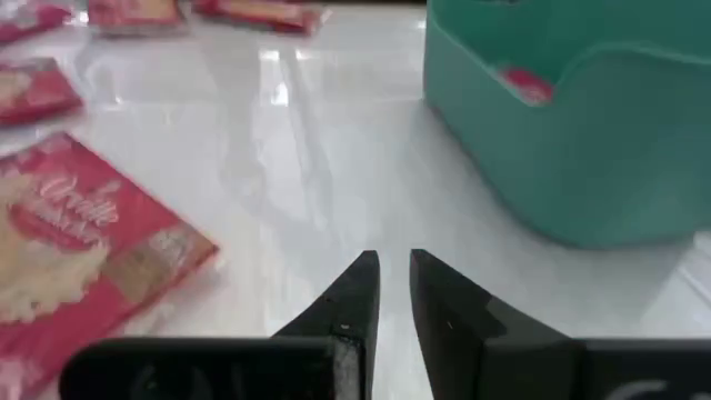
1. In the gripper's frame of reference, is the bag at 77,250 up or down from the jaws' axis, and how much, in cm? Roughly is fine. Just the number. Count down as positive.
3
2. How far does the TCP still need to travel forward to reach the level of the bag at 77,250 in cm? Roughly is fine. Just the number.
6
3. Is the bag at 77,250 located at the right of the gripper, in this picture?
no
